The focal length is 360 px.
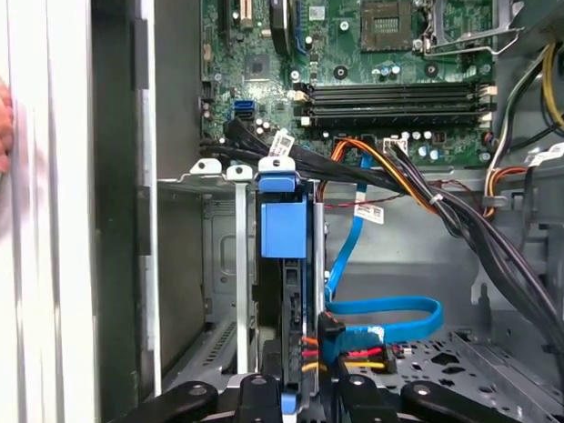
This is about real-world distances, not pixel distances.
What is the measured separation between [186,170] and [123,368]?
14.3cm

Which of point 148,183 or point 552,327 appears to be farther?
point 552,327

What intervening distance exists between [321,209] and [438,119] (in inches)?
6.48

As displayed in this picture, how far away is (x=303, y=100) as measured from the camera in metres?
0.30

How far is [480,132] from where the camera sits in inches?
11.98

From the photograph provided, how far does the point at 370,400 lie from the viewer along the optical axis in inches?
3.91

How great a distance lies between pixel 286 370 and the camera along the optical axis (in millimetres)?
179

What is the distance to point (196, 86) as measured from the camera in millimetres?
300

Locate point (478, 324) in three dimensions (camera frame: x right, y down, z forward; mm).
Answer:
(176, 101, 320)

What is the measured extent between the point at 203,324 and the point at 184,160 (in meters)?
0.15

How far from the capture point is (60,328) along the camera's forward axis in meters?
0.35

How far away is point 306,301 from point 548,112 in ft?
0.81

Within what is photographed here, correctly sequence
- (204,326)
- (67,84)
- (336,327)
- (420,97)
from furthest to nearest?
(67,84)
(204,326)
(420,97)
(336,327)

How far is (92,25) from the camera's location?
162mm

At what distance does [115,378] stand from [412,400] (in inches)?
5.14

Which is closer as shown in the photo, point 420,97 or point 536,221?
point 536,221

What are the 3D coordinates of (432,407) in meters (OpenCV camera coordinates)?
(0.043, 0.057, 0.102)

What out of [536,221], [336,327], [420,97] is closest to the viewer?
[336,327]

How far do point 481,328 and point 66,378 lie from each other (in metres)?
0.40

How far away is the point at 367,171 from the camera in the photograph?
0.26 meters

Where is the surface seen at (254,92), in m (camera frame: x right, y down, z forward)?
(-0.024, -0.104, 0.317)

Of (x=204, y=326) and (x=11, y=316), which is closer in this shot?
(x=204, y=326)

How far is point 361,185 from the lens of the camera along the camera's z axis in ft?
0.89
